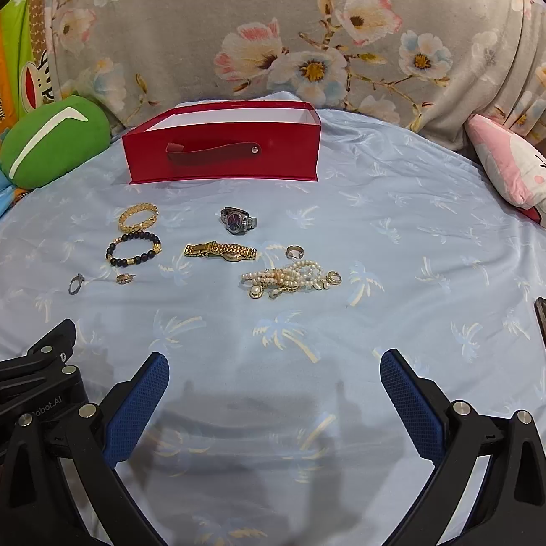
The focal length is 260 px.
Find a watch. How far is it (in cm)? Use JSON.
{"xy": [237, 222], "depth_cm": 27.9}
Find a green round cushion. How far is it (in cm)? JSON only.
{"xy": [79, 133], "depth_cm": 46.9}
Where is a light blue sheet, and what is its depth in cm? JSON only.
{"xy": [275, 437], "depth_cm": 14.3}
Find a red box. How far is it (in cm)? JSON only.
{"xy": [231, 139], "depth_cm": 33.8}
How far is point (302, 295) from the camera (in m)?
0.225
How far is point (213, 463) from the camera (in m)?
0.129
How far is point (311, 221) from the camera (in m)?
0.304
